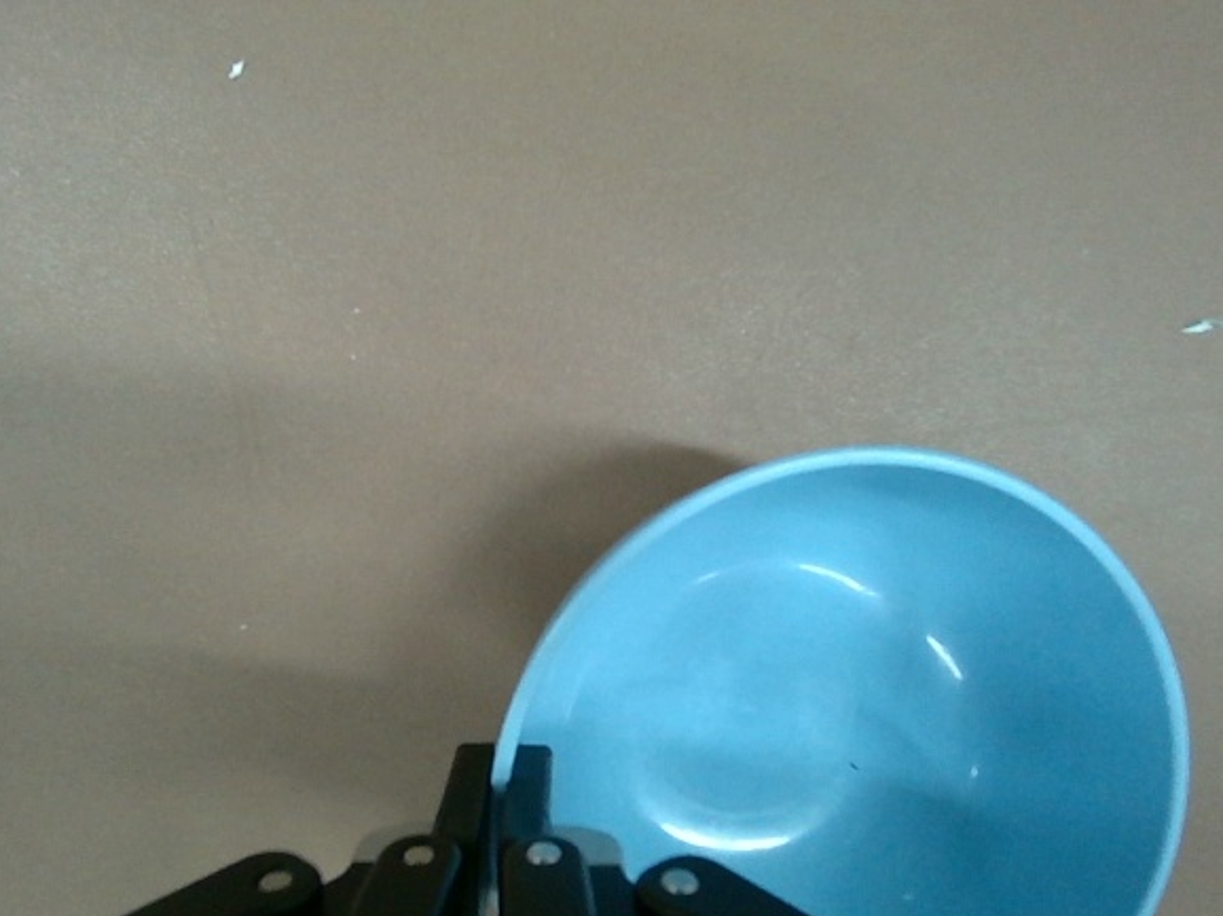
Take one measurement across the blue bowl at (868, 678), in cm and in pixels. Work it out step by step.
True size ≈ 12.0 cm
Edge pixels: (585, 582), (1181, 817)
Size in pixels = sqrt((1181 - 585)^2 + (817 - 582)^2) = 641 px
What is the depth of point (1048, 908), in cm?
16.3
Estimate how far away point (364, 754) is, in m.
0.20
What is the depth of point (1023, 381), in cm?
19.9
